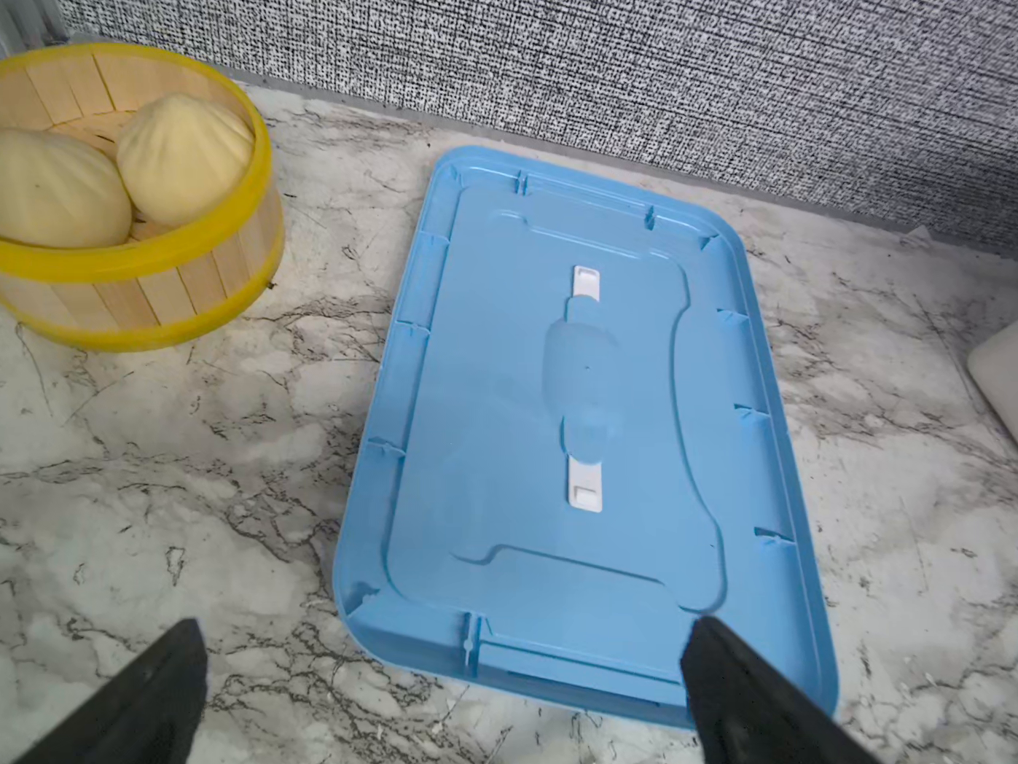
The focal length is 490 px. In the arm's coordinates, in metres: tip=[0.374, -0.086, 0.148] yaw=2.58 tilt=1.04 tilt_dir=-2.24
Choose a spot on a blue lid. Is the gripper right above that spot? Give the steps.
Blue lid: at (576, 491)
Going straight down, the gripper lands at: (380, 679)
Error right in the image ≈ 0.100 m
Error up in the image ≈ 0.080 m
Image right, in the arm's axes = (cos(yaw), sin(yaw)) = (cos(2.58), sin(2.58)) = (-0.846, 0.533)
Image up, in the arm's axes = (-sin(yaw), cos(yaw)) = (-0.533, -0.846)
Move = error right × image right + error up × image up = 0.100 × (-0.846, 0.533) + 0.080 × (-0.533, -0.846) = (-0.127, -0.014) m
Target = tip + move = (0.374, -0.086) + (-0.127, -0.014) = (0.247, -0.100) m
Length of the move = √((-0.127)² + (-0.014)²) = 0.128 m
Lined up (within 0.02 m)? 0.128 ≥ 0.02, so no
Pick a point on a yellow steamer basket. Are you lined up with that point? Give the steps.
Yellow steamer basket: at (143, 294)
Going straight down, the gripper lands at: (380, 679)
Error right in the image ≈ -0.129 m
Error up in the image ≈ 0.152 m
Image right, in the arm's axes = (cos(yaw), sin(yaw)) = (cos(2.58), sin(2.58)) = (-0.846, 0.533)
Image up, in the arm's axes = (-sin(yaw), cos(yaw)) = (-0.533, -0.846)
Move = error right × image right + error up × image up = -0.129 × (-0.846, 0.533) + 0.152 × (-0.533, -0.846) = (0.028, -0.197) m
Target = tip + move = (0.374, -0.086) + (0.028, -0.197) = (0.402, -0.283) m
Length of the move = √(0.028² + (-0.197)²) = 0.199 m
Lined up (within 0.02 m)? 0.199 ≥ 0.02, so no
